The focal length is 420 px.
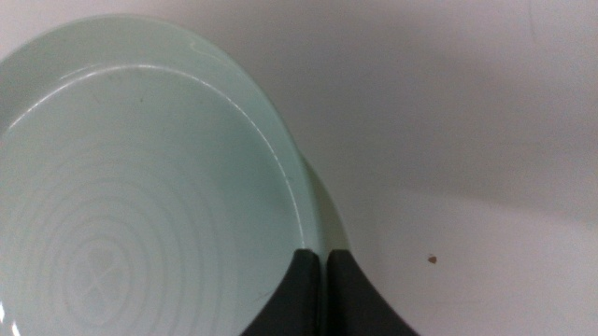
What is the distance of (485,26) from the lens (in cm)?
17.1

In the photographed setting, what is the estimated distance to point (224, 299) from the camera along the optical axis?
0.531 ft

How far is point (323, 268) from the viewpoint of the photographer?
158mm

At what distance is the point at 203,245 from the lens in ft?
0.56

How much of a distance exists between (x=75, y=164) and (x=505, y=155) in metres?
0.19

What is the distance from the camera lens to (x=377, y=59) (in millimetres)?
177

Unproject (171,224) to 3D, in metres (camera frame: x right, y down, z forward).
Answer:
(-0.051, 0.023, 0.179)

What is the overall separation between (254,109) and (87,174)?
85 millimetres

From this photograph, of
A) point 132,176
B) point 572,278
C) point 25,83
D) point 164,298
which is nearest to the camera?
point 572,278

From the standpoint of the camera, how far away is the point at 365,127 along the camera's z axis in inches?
6.79

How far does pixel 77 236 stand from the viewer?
0.622ft

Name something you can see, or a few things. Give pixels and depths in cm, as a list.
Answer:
- mint green bowl (140, 187): 18.7 cm

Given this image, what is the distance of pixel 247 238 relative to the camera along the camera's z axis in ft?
0.54

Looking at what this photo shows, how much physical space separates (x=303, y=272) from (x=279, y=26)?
4.98 inches

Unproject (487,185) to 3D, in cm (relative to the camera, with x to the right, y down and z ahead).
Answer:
(7.3, 0.6, 15.8)

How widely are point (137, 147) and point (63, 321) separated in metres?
0.08

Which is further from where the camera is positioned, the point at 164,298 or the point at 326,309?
the point at 164,298

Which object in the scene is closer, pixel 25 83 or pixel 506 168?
pixel 506 168
